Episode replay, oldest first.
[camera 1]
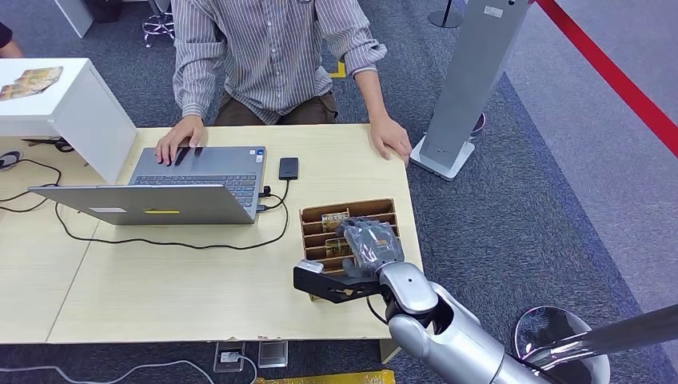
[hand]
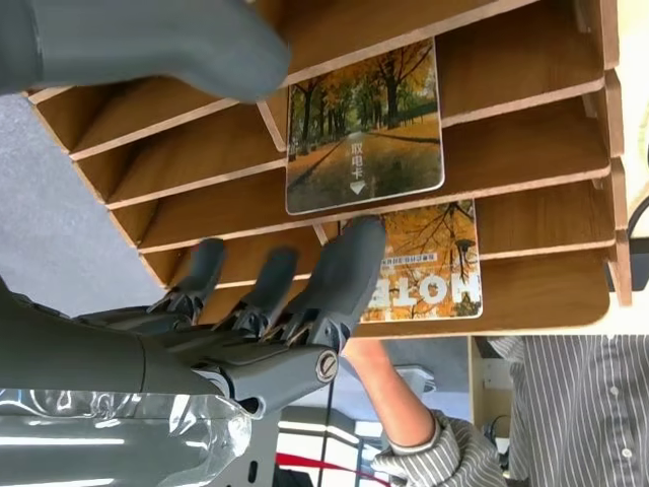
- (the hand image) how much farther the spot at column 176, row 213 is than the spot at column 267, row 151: 45 millimeters
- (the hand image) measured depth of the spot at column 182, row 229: 209 millimeters
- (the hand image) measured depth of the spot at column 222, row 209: 203 millimeters
